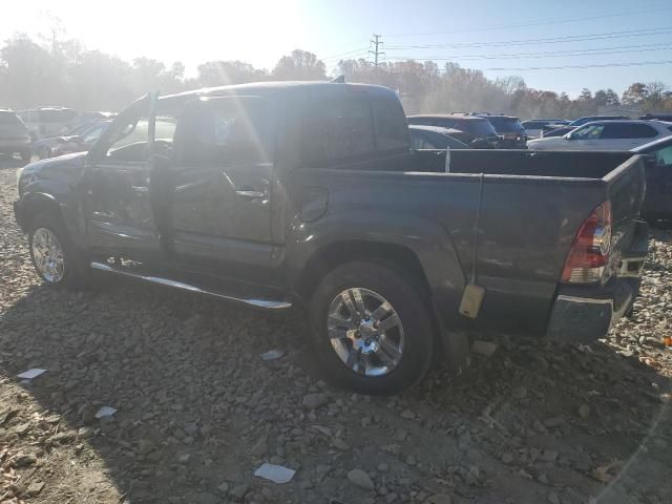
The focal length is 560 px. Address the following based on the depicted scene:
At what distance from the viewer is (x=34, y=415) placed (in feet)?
11.5

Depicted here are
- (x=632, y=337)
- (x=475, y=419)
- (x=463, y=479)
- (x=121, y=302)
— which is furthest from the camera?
(x=121, y=302)

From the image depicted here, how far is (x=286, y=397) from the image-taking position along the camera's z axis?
3654mm

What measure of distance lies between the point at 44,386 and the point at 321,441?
203 centimetres

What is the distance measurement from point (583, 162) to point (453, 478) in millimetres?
2653

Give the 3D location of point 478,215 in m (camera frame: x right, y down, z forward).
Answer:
(0.76, -0.19, 2.98)

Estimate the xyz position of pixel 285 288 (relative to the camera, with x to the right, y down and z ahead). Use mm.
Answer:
(-364, 259, 3992)

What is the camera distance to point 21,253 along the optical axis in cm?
718

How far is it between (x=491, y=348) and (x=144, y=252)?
9.92 ft

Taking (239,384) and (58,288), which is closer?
(239,384)

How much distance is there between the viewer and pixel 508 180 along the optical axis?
2.91 metres

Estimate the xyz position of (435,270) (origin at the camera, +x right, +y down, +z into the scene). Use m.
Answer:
(0.56, 0.10, 3.17)

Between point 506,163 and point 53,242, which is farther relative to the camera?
point 53,242

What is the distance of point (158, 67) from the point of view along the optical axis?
7206 centimetres

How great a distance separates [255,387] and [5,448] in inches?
58.2

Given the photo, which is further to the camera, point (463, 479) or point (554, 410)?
point (554, 410)

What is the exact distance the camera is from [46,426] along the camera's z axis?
337cm

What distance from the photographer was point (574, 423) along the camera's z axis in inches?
129

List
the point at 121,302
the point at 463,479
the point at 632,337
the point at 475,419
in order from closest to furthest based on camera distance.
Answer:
the point at 463,479
the point at 475,419
the point at 632,337
the point at 121,302

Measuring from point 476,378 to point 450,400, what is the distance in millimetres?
337

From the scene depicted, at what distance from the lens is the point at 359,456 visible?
3051 millimetres

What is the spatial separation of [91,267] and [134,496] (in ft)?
10.4

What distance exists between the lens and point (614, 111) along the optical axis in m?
55.2
